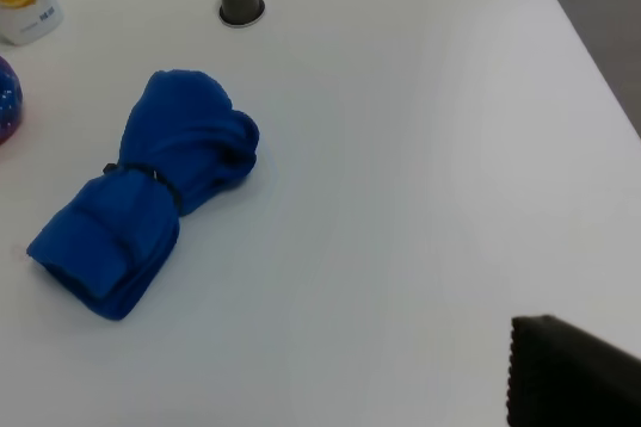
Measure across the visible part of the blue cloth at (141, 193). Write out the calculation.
Real size: about 14.4 cm
Edge pixels: (63, 284), (226, 95)
Size in the image = sqrt((226 - 63)^2 + (284 - 95)^2) = 250 px
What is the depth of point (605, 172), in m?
0.42
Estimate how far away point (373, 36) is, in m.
0.51
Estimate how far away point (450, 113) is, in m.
0.46
